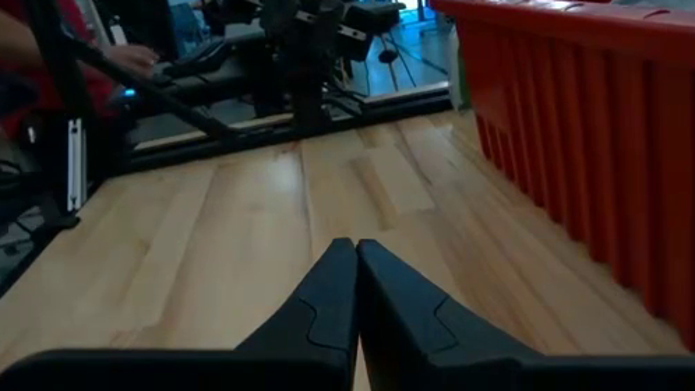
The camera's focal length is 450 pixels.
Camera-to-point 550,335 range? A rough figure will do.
316mm
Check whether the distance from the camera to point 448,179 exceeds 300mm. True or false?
True
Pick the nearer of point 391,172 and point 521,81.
Point 521,81
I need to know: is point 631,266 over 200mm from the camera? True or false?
True
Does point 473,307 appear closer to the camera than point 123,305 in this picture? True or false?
True
